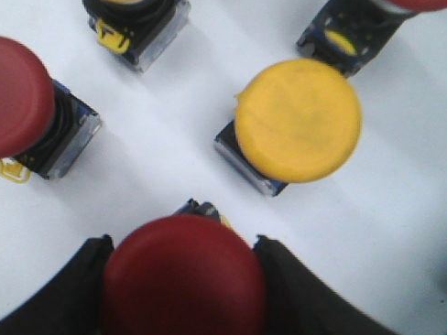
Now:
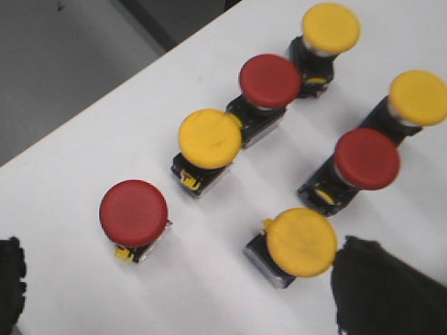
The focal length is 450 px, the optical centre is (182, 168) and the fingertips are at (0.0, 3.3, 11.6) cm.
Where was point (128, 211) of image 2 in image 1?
out of view
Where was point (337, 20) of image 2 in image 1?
out of view
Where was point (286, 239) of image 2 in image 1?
[267, 119]
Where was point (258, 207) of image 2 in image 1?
[234, 75]
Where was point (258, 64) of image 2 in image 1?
out of view
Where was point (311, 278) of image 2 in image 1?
[315, 182]
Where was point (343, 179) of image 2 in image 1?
out of view
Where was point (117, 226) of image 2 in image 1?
out of view
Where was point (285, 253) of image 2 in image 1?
[265, 143]
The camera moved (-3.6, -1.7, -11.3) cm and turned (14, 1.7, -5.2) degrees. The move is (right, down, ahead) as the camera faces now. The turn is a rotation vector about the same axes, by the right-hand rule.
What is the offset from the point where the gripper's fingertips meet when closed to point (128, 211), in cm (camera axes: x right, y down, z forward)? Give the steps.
Same point in image 1: out of view, so can't triangulate
Depth by eye ≈ 25.0 cm
Right of the camera = (x − centre x) × depth ÷ focal length = (128 − 182) × 25.0 ÷ 450 = -3.0 cm
Down from the camera = (y − centre y) × depth ÷ focal length = (211 − 168) × 25.0 ÷ 450 = 2.4 cm
Offset = (right, down, depth) − fingertips = (-3.0, 2.4, 25.0) − (0.0, 3.3, 11.6) = (-3.0, -0.9, 13.4) cm
Would closing now pinch that exact spot? no
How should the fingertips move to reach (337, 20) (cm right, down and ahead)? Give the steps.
Same point in image 1: out of view, so can't triangulate
Depth by eye ≈ 29.5 cm
Right of the camera = (x − centre x) × depth ÷ focal length = (337 − 182) × 29.5 ÷ 450 = 10.2 cm
Down from the camera = (y − centre y) × depth ÷ focal length = (20 − 168) × 29.5 ÷ 450 = -9.7 cm
Offset = (right, down, depth) − fingertips = (10.2, -9.7, 29.5) − (0.0, 3.3, 11.6) = (10.2, -13.0, 17.9) cm
Would closing now pinch that exact spot? no
